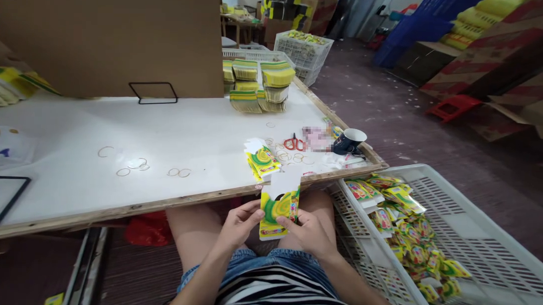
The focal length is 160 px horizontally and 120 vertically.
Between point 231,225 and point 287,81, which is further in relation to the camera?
point 287,81

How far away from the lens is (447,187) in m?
0.64

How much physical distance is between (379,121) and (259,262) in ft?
7.37

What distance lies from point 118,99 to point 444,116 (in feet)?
10.53

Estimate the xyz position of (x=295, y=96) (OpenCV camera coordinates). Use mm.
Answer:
(117, -365, 833)

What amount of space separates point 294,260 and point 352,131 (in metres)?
0.52

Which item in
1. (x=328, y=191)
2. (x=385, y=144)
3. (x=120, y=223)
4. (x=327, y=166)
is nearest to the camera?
(x=327, y=166)

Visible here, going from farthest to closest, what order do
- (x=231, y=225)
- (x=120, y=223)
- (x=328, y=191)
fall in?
(x=120, y=223) → (x=328, y=191) → (x=231, y=225)

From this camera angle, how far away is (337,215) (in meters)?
0.60

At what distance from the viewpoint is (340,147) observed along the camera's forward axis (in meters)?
0.57

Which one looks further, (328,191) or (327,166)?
(328,191)

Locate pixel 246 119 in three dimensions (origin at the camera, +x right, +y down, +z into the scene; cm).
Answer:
(-10.2, -17.6, 66.1)

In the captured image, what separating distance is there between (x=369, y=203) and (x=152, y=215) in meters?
1.00

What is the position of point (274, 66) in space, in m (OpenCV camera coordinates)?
(0.009, -0.394, 0.598)

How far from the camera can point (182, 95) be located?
698 mm

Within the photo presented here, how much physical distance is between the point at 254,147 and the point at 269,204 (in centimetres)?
26.6

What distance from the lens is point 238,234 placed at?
0.817 ft

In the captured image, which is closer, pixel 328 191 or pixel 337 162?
pixel 337 162

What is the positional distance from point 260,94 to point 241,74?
0.14 m

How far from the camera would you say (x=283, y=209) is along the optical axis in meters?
0.29

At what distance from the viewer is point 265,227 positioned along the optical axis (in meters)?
0.28

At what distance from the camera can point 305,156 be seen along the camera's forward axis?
22.07 inches

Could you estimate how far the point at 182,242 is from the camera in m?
0.38
